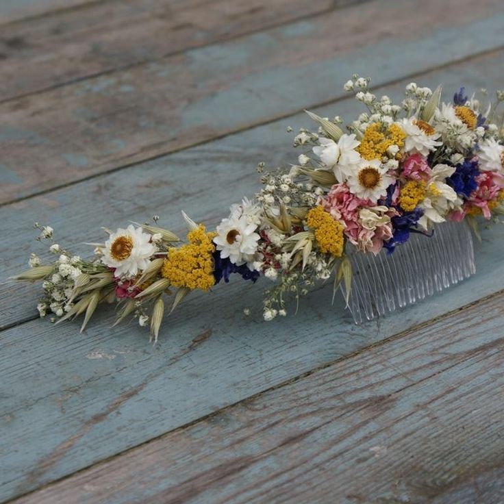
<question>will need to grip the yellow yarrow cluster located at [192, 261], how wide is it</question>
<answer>Roughly 1.2 inches</answer>
